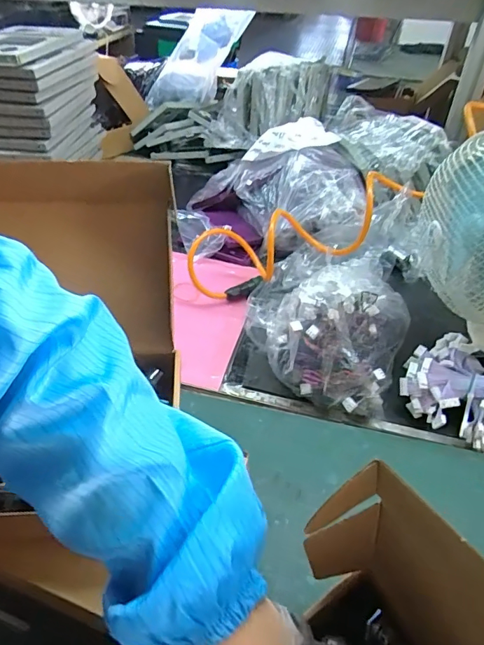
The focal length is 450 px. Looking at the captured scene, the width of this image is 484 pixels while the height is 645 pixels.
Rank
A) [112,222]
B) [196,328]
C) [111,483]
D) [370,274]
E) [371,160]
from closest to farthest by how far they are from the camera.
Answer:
[111,483], [112,222], [370,274], [196,328], [371,160]

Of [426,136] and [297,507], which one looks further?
[426,136]

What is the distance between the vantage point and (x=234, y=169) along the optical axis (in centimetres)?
90.4

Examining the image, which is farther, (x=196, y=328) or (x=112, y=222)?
(x=196, y=328)

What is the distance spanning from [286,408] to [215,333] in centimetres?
19.5

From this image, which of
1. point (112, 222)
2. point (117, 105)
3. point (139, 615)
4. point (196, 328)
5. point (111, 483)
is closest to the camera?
point (139, 615)

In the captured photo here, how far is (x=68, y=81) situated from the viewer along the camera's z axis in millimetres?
850

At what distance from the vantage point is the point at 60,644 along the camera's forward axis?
1.264 feet

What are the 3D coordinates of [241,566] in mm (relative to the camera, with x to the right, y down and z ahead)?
(-1, 119, 226)

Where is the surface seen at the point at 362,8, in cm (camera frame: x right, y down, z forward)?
(23.8, -62.5, 88.1)

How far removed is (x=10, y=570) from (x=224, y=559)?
10.23 inches

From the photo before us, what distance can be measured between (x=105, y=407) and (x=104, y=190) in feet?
0.975

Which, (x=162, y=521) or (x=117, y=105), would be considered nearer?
(x=162, y=521)

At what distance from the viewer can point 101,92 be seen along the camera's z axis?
112.0 centimetres

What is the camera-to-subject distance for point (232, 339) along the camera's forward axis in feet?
2.355

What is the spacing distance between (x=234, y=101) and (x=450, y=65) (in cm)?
59.0

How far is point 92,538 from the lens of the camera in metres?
0.226

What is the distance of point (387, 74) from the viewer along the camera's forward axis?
2221 millimetres

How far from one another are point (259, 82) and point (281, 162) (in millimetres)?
242

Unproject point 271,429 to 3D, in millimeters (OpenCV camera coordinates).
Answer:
(34, 127, 547)

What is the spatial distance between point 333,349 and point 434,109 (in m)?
0.760

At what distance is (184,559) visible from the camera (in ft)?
0.703

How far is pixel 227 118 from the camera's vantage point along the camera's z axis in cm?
102.8
